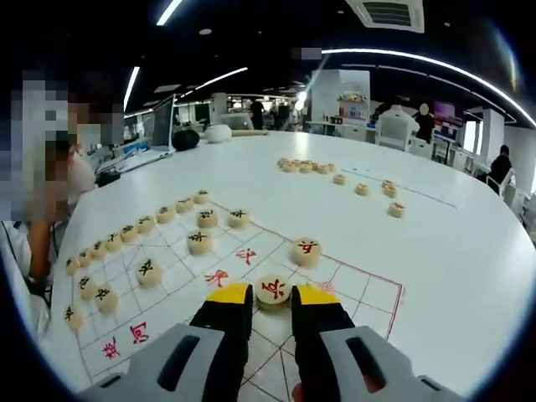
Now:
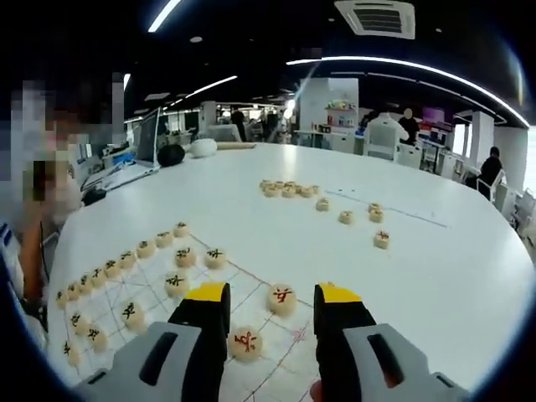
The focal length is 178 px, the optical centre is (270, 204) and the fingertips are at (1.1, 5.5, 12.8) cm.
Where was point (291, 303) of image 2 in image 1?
[317, 255]
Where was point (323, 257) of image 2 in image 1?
[342, 221]
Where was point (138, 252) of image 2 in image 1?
[158, 217]
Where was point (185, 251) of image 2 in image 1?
[208, 213]
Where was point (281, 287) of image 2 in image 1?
[307, 240]
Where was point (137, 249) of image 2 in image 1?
[157, 215]
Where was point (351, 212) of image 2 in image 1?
[367, 186]
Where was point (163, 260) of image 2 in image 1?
[184, 224]
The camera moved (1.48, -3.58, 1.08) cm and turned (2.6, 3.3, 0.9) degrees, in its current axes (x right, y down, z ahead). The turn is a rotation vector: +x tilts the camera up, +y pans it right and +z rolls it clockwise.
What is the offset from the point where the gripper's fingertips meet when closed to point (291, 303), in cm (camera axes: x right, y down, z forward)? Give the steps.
Same point in image 1: (317, 255)
Lens distortion: too large to triangulate
Estimated depth ≈ 13.8 cm
Right of the camera ≈ 1.9 cm
Down from the camera ≈ 8.7 cm
Offset = (right, down, depth) - fingertips = (1.9, 8.7, 13.8) - (1.1, 5.5, 12.8) = (0.8, 3.2, 1.0) cm
Would the fingertips close on that exact spot? no
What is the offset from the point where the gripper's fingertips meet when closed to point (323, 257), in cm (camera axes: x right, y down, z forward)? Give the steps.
Same point in image 1: (342, 221)
Lens distortion: too large to triangulate
Estimated depth ≈ 20.0 cm
Right of the camera ≈ 6.4 cm
Down from the camera ≈ 6.4 cm
Offset = (right, down, depth) - fingertips = (6.4, 6.4, 20.0) - (1.1, 5.5, 12.8) = (5.3, 0.9, 7.2) cm
Would the fingertips close on that exact spot? no
